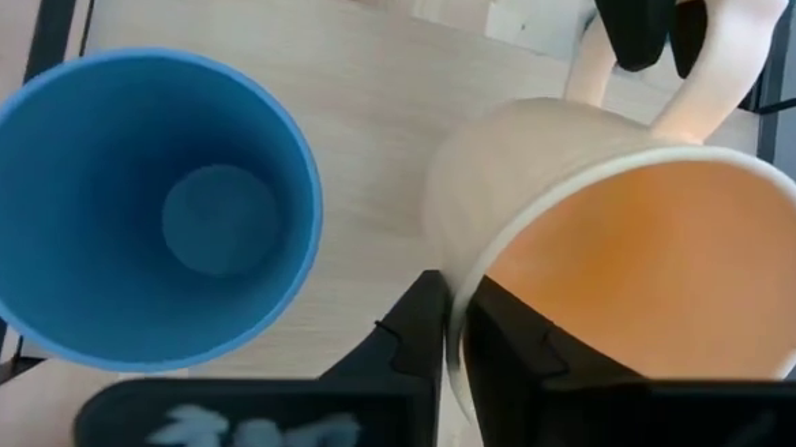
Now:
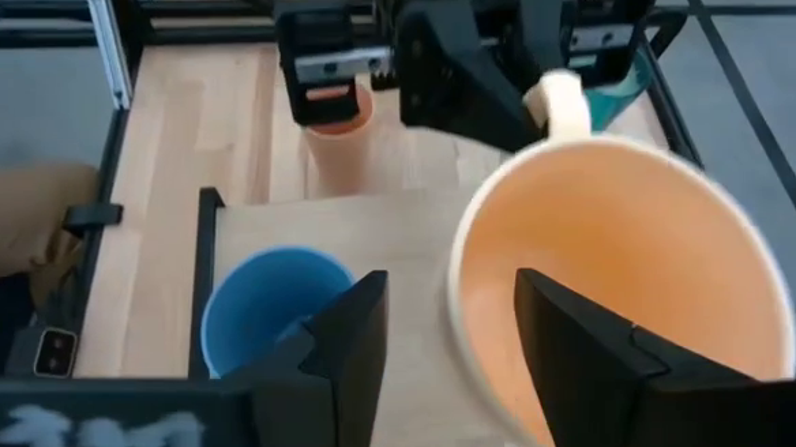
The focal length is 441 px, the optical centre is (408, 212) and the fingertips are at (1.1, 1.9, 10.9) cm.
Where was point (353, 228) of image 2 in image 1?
[328, 47]
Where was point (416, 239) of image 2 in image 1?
[420, 99]
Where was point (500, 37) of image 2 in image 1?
out of view
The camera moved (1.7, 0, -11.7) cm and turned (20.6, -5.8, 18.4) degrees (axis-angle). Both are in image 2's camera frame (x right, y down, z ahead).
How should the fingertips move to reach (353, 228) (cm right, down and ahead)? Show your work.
Same point in image 1: (328, 47)
Lens distortion: small
Corrected for the turn = (328, 47) rotated by (-20.6, 5.8, -18.4) degrees = (356, 235)
Disparity in y = 235 − 228 = 7 px, too small to triangulate
Depth by eye ≈ 36.1 cm
Right of the camera = (x − centre x) × depth / focal length = (353 − 408) × 36.1 / 441 = -4.5 cm
Down from the camera = (y − centre y) × depth / focal length = (228 − 212) × 36.1 / 441 = 1.3 cm
Offset = (right, down, depth) − fingertips = (-4.5, 1.3, 36.1) − (1.1, 1.9, 10.9) = (-5.6, -0.6, 25.2) cm
Would the fingertips close on that exact spot? no
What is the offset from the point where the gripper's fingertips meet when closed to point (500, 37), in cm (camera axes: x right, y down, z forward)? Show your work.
Same point in image 1: out of view, so can't triangulate
Depth by eye ≈ 21.1 cm
Right of the camera = (x − centre x) × depth / focal length = (500 − 408) × 21.1 / 441 = 4.4 cm
Down from the camera = (y − centre y) × depth / focal length = (37 − 212) × 21.1 / 441 = -8.4 cm
Offset = (right, down, depth) − fingertips = (4.4, -8.4, 21.1) − (1.1, 1.9, 10.9) = (3.3, -10.3, 10.2) cm
Would the fingertips close on that exact spot? no
